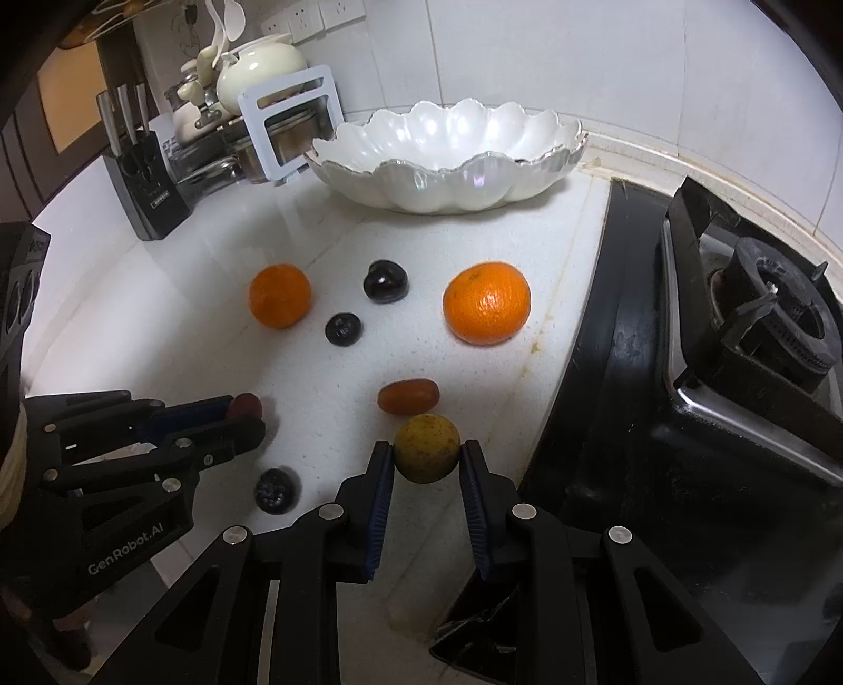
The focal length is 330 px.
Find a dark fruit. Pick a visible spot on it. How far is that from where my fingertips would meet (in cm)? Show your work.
Where the fingertips would meet: pixel (428, 451), depth ≈ 12.9 cm
Dark fruit: pixel (384, 284), depth ≈ 19.1 cm
Ahead = object depth - fingertip depth = 19.1 - 12.9 = 6.2 cm
Right of the fingertips ≈ -2.6 cm
Down from the fingertips ≈ -8.3 cm
Distance = √(ahead² + right² + down²) = √(6.2² + (-2.6)² + (-8.3)²) = 10.7 cm
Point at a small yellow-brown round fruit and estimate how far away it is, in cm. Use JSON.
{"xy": [425, 446], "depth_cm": 11.2}
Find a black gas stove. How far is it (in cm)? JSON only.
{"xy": [695, 427], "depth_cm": 12.2}
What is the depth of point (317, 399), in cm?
17.0
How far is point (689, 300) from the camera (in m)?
0.128
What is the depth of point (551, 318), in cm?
18.2
